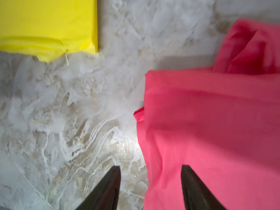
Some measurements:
What translation, sideways and vertical only, points the jaws at the plain yellow folded raincoat at column 40, row 23 in millimetres?

left 157 and up 109

How deep is the plain yellow folded raincoat at column 40, row 23 relative to the fingertips, in the gripper's pointing direction in millimetres?

130

